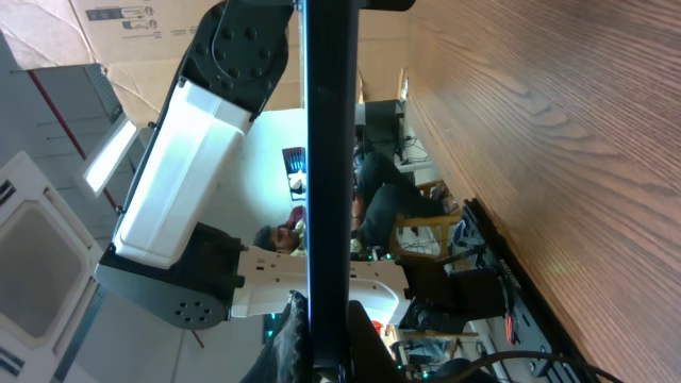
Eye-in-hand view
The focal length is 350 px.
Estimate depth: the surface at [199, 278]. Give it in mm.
317 millimetres
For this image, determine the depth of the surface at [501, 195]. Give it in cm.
47.0 centimetres
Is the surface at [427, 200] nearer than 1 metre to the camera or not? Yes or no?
No
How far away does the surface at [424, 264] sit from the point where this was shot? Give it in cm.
42.1 centimetres
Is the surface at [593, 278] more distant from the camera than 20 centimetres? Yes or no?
Yes
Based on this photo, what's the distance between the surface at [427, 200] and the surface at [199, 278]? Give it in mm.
1934 millimetres
